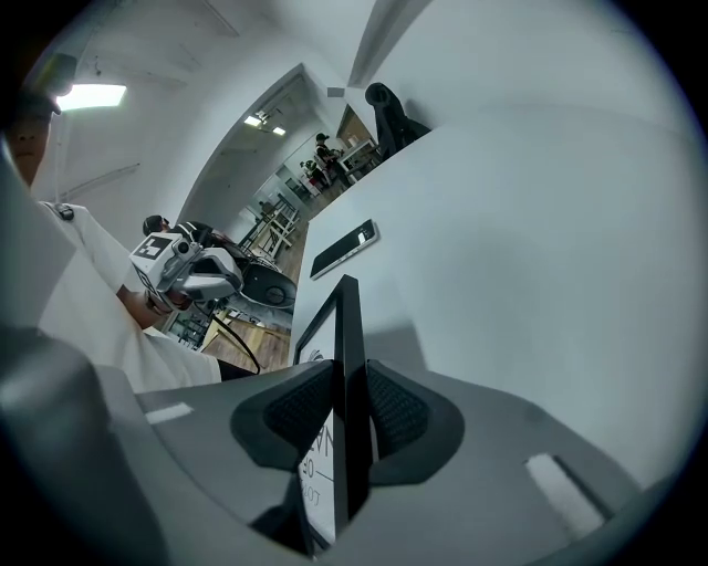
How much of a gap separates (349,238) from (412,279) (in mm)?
201

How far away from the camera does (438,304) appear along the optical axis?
166 mm

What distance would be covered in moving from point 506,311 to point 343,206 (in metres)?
0.582

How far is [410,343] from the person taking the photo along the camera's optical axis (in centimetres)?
16.1

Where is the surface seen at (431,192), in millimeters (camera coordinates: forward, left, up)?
(292, -160, 176)

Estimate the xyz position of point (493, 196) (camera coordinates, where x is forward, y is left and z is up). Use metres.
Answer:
(0.190, -0.213, 0.127)

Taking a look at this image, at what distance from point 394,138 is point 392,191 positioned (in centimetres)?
118.4

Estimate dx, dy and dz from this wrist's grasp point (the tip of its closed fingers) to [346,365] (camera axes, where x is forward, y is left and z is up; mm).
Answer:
(-5, -4, -2)

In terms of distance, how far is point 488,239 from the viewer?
166 millimetres

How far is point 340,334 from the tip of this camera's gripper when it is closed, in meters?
0.018

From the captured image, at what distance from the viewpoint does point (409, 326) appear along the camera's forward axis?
17.2cm

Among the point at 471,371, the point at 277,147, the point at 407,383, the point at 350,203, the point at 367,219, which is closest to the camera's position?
the point at 407,383

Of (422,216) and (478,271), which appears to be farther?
(422,216)

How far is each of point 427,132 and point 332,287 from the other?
5.748 ft

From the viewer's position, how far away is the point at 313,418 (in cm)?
7.7

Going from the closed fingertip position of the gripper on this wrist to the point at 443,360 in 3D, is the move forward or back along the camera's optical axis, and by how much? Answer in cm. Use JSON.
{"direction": "forward", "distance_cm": 2.5}

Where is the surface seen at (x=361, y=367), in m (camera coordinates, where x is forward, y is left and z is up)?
(0.103, -0.006, -0.057)

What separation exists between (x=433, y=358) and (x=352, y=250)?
24.1cm

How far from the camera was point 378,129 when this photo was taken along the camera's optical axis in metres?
1.164

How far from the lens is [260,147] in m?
4.316

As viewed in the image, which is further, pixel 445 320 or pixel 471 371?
pixel 445 320

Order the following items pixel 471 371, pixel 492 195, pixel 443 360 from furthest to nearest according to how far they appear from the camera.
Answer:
1. pixel 492 195
2. pixel 443 360
3. pixel 471 371

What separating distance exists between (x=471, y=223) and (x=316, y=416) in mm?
266

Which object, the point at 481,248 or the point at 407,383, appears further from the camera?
the point at 481,248

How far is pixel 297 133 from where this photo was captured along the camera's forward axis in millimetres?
4681

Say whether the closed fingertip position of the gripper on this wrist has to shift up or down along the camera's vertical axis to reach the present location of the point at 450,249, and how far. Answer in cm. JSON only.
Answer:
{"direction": "up", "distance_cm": 9.4}

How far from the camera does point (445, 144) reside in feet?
1.334
